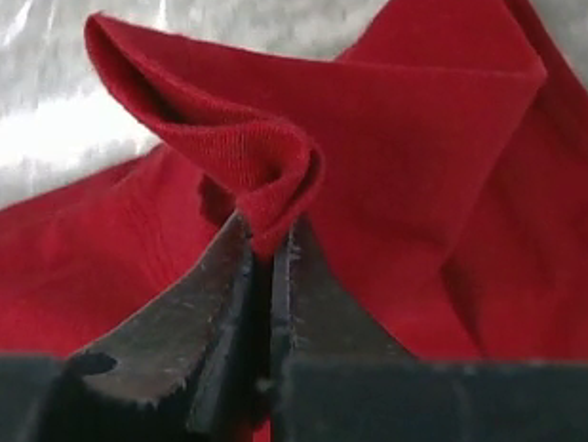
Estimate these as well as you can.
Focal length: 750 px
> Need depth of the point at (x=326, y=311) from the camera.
9.3 cm
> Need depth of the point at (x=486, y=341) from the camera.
26.9 cm
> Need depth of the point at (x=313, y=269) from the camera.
11.0 cm
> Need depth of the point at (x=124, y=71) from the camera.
14.0 cm
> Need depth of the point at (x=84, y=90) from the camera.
29.4 cm
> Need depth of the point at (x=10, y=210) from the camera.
30.3 cm
